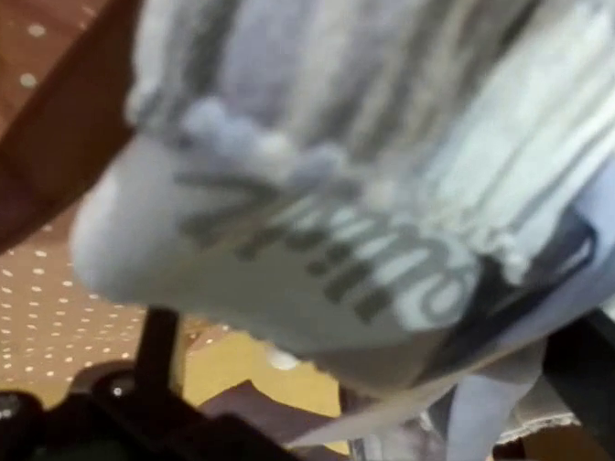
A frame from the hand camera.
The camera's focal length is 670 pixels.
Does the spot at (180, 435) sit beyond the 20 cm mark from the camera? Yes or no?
no
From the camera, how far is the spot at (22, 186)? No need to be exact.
13 cm
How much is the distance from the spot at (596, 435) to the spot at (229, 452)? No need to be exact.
9 cm
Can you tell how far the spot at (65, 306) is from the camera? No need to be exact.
31 cm
